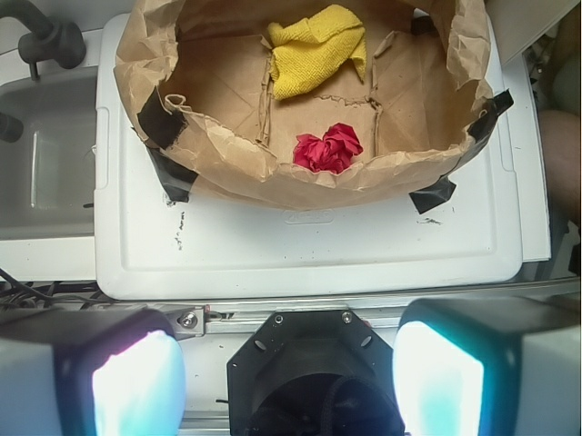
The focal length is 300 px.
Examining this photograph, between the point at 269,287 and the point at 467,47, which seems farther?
the point at 269,287

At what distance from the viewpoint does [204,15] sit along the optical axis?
0.891 ft

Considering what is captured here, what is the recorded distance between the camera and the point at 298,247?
27.7 centimetres

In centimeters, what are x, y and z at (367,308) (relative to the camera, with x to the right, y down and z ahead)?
(8.2, 7.8, 27.0)

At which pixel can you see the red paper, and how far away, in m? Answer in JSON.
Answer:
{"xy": [328, 148], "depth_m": 0.243}

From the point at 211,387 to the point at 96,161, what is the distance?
0.244 metres

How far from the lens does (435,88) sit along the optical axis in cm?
27.7

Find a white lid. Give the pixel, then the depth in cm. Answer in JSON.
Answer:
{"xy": [300, 245], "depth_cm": 27.8}

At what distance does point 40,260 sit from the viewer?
0.300m

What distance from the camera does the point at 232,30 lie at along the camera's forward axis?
28.9cm

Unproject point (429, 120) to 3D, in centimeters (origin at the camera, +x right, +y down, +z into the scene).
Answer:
(14.6, -9.8, 28.0)

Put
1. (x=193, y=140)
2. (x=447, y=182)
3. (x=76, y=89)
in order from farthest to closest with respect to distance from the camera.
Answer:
(x=76, y=89)
(x=447, y=182)
(x=193, y=140)

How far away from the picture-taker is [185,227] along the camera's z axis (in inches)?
11.12

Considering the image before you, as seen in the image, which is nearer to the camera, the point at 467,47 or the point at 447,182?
the point at 467,47

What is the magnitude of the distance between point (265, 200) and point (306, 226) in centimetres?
10.6

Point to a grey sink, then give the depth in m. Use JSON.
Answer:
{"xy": [41, 163], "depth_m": 0.316}

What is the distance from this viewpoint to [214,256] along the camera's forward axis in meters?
0.280

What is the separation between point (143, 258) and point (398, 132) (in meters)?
0.270

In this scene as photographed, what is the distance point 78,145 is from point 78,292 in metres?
0.157

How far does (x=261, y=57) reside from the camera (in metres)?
0.286
